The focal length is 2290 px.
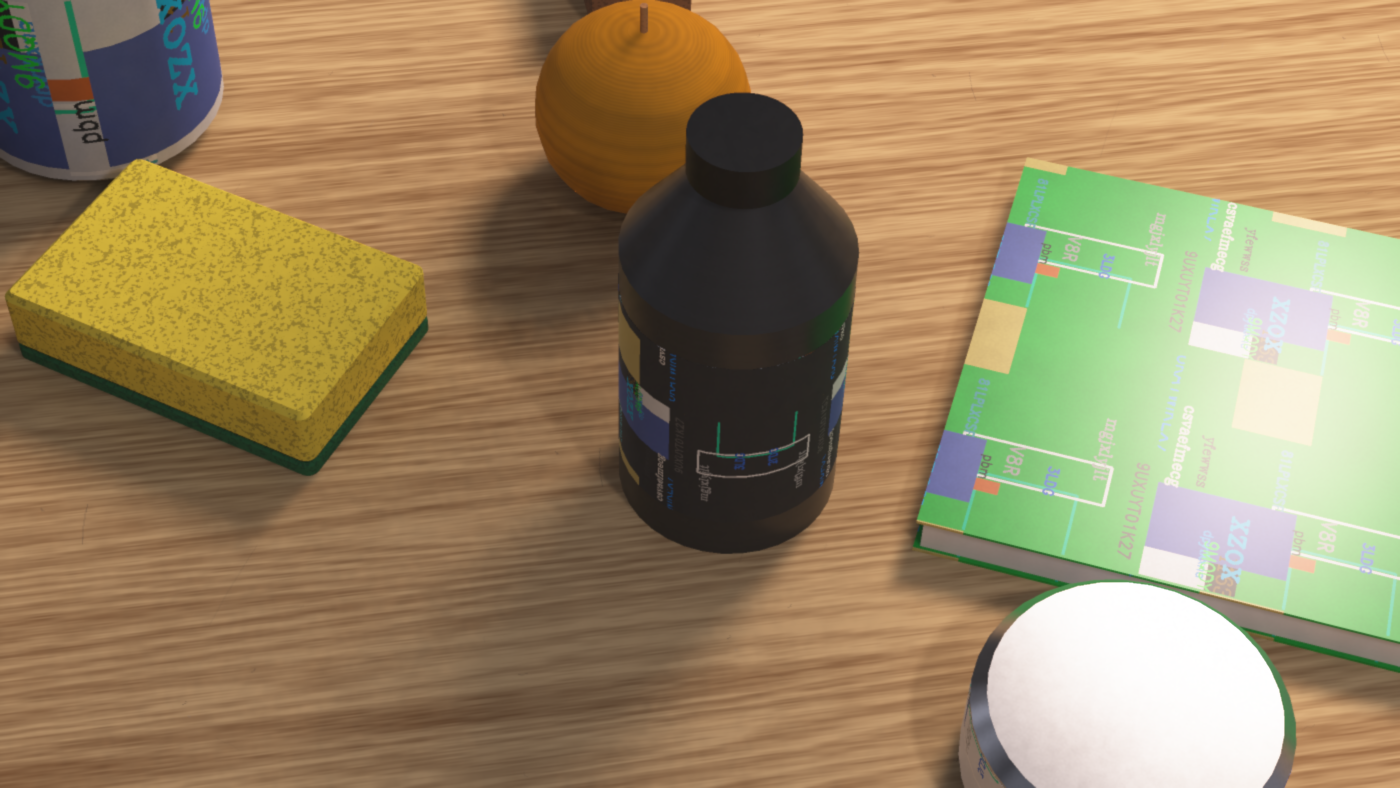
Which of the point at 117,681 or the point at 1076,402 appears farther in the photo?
the point at 1076,402

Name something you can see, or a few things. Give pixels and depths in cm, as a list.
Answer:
- bottle (734, 334): 59.5 cm

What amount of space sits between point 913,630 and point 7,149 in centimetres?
33.9

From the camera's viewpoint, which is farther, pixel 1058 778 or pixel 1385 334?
pixel 1385 334

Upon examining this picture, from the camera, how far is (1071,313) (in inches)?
28.09

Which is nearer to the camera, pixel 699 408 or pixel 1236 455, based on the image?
pixel 699 408

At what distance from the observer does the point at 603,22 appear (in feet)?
2.37

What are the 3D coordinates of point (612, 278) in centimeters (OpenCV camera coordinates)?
(-2.8, -3.7, 73.8)

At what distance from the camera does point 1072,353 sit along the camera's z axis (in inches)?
27.66

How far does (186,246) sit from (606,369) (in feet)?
0.44

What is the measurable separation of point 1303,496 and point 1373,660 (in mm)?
52

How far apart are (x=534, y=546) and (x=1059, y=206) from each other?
211mm

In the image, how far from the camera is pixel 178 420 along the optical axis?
2.268 feet

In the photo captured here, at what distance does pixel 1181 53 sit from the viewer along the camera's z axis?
2.681 ft

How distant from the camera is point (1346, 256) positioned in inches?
28.85

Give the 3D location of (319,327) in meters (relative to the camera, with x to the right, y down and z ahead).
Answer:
(-0.113, -0.020, 0.682)

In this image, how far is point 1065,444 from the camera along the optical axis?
679 mm

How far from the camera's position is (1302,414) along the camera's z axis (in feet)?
2.26
